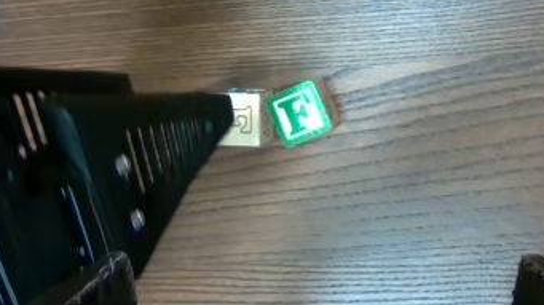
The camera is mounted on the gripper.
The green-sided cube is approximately 0.030 metres in width.
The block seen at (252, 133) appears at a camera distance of 0.294 metres.
